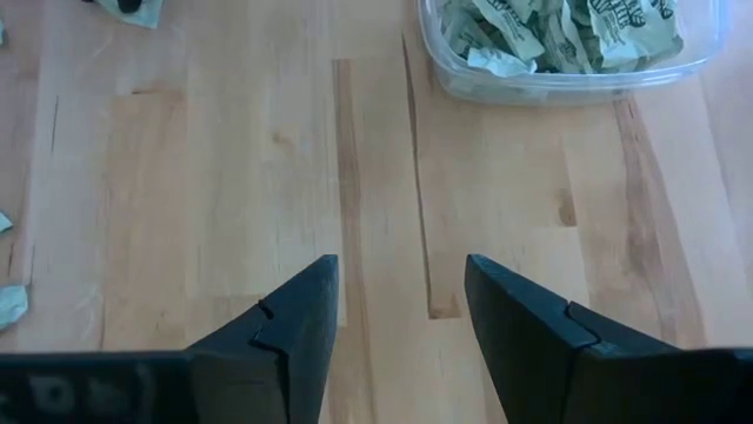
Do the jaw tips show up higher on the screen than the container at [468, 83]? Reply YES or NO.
NO.

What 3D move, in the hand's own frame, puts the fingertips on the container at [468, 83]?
36 mm right, 48 mm up, 104 mm forward.

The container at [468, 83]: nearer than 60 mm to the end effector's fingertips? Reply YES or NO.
NO.

